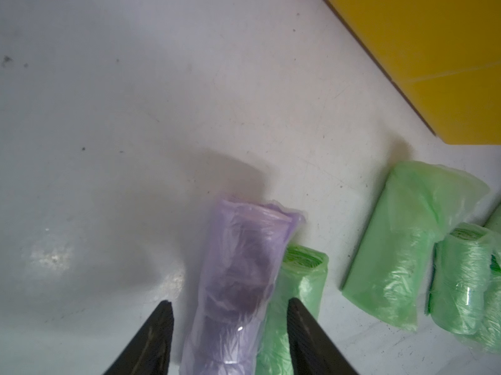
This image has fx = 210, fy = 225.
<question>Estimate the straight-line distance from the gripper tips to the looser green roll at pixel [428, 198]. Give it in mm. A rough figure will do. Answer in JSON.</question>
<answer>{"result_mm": 152}</answer>
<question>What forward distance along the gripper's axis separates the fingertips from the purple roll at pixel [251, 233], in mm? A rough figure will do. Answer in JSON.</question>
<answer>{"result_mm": 15}</answer>
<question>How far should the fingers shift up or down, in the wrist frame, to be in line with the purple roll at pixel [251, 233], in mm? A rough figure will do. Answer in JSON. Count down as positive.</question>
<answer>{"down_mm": -27}</answer>
